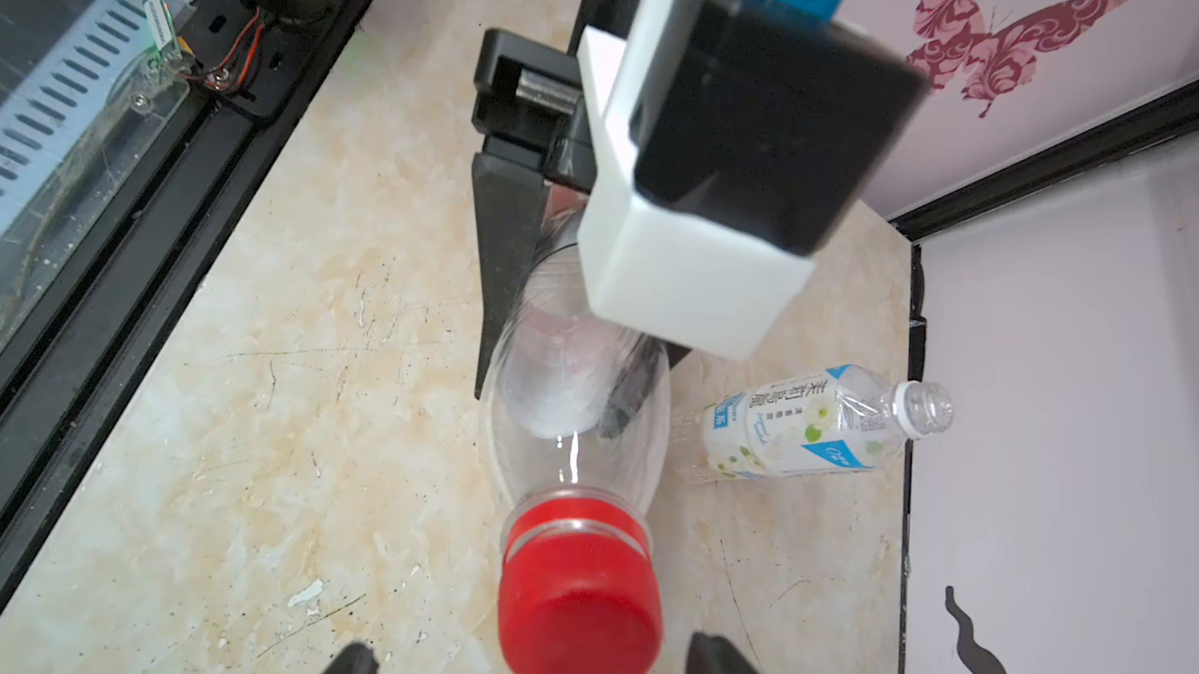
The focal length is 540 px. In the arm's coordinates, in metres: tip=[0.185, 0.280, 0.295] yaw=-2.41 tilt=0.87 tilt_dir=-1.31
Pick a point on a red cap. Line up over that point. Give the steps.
Red cap: pixel (579, 623)
Spot straight below the gripper: (514, 658)
Offset right in the image ~ 0.010 m
Offset up in the image ~ 0.006 m
Image right, in the arm's axes = (cos(yaw), sin(yaw)) = (cos(-2.41), sin(-2.41)) = (-0.744, -0.668)
Image up, in the arm's axes = (-sin(yaw), cos(yaw)) = (0.668, -0.744)
Move = offset right * image right + offset up * image up = 0.010 * (-0.744, -0.668) + 0.006 * (0.668, -0.744) = (-0.003, -0.011) m
Goal = tip + move = (0.185, 0.280) + (-0.003, -0.011) = (0.182, 0.269) m
Distance to move = sqrt((-0.003)**2 + (-0.011)**2) = 0.011 m
Lined up to begin with (within 0.02 m)? 0.011 < 0.02, so yes
